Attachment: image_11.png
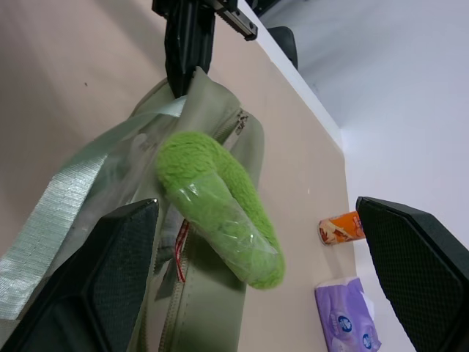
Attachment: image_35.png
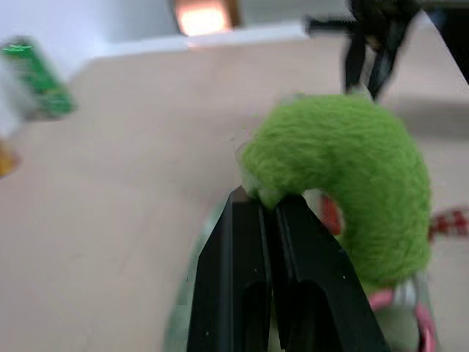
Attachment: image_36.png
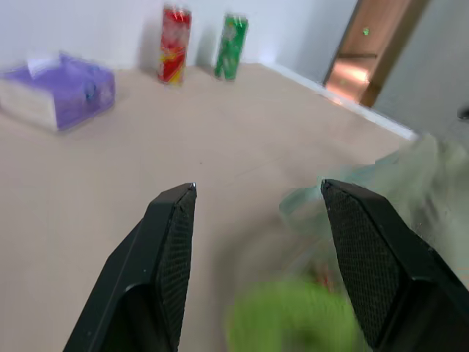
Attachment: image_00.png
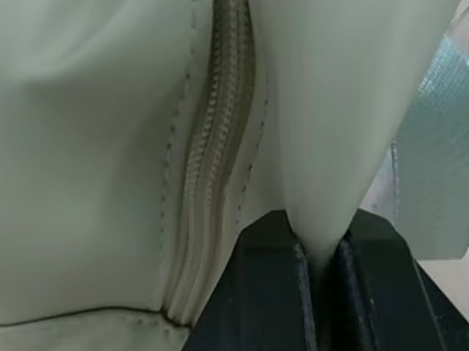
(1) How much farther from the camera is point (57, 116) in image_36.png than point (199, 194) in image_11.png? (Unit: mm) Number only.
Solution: 262
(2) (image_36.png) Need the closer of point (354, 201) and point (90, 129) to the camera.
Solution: point (354, 201)
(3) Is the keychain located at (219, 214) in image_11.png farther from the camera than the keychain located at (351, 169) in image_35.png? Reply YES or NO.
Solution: YES
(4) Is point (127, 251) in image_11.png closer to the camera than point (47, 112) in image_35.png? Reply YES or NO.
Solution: YES
